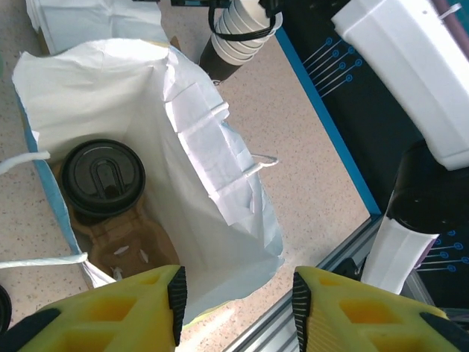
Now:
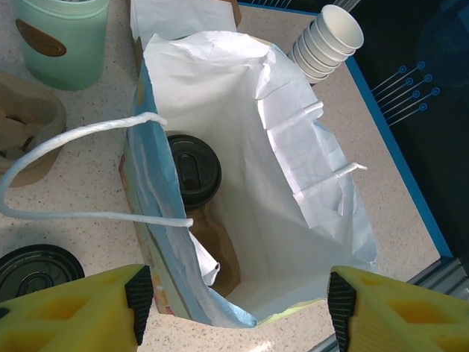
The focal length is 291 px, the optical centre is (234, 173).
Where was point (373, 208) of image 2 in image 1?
[309, 180]
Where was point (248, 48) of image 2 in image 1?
[145, 53]
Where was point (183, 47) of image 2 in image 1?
[68, 59]
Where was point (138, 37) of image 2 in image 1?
[39, 27]
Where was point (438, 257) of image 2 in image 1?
[368, 216]
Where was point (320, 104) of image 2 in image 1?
[226, 104]
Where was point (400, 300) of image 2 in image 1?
on the gripper
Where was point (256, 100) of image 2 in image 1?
[165, 102]
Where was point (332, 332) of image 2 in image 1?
[276, 300]
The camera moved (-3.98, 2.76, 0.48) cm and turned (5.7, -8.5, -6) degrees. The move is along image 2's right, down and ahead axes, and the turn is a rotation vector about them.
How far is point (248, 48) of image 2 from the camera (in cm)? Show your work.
Match in image 1: (145, 53)
Lens distortion: small
Without the rotation = (145, 53) rotated by (-5.7, 8.5, 6) degrees = (203, 83)
Disparity in x = 203 − 248 = -45 px
Pixels from centre = 203 − 234 = -31 px
Depth = (focal length × move right − pixels from centre × move ahead) / disparity = (291 × (-3.98) − (-31) × 0.48) / (-45) = (-1158.18 − (-14.88)) / (-45) = -1143.3 / (-45) = 25.4 cm
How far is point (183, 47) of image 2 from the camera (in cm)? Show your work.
Match in image 1: (68, 59)
Lens distortion: small
Without the rotation = (68, 59) rotated by (-5.7, 8.5, 6) degrees = (135, 85)
Disparity in x = 135 − 183 = -48 px
Pixels from centre = 135 − 234 = -99 px
Depth = (focal length × move right − pixels from centre × move ahead) / disparity = (291 × (-3.98) − (-99) × 0.48) / (-48) = (-1158.18 − (-47.52)) / (-48) = -1110.66 / (-48) = 23.1 cm
